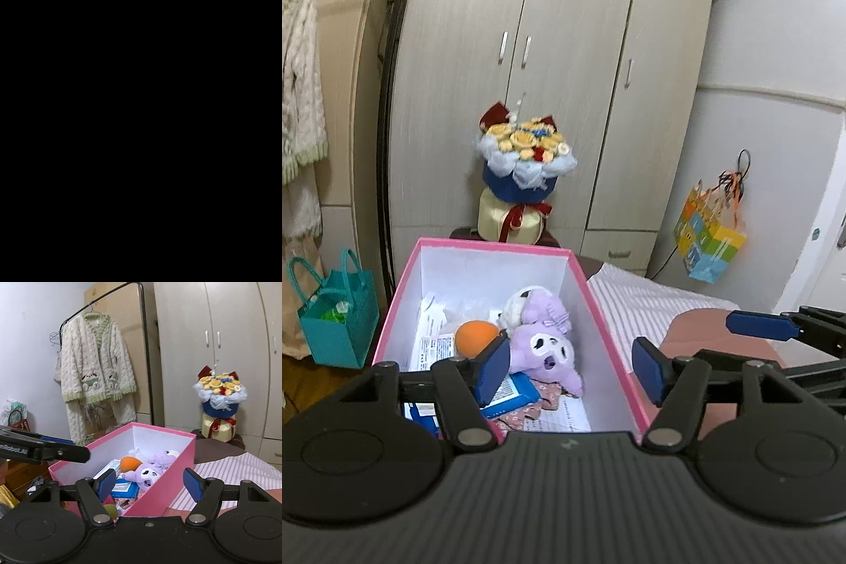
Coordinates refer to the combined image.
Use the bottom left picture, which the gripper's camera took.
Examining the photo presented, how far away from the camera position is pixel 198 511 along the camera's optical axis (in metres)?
0.059

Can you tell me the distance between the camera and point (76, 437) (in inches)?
42.53

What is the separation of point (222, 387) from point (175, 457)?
50.3 cm

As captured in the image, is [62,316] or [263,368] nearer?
[263,368]

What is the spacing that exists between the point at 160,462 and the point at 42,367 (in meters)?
1.490

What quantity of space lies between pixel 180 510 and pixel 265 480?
259mm

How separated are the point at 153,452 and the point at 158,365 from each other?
1009 millimetres

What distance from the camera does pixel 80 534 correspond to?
1.72 inches

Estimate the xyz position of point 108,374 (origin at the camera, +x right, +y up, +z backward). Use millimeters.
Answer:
(-238, 348, -1111)

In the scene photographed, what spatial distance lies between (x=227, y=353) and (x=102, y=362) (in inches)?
32.54

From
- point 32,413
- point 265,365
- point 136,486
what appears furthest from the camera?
point 32,413

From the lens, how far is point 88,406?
1.578 m

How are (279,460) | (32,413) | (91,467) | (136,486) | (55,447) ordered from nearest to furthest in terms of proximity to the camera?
(55,447)
(136,486)
(91,467)
(279,460)
(32,413)

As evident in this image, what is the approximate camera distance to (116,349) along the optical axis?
1.110 metres

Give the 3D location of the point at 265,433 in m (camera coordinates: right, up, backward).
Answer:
(0.805, -0.052, -0.827)

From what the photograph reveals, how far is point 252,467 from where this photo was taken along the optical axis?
15.44 inches

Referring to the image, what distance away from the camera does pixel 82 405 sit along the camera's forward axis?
105.7 centimetres

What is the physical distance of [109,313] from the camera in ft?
3.953

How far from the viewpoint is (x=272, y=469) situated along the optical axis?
40.3cm

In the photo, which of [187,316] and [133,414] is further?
[133,414]

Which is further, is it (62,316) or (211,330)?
(62,316)

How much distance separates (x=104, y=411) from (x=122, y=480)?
1255 millimetres

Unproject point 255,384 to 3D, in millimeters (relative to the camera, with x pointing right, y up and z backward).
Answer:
(685, 248, -775)
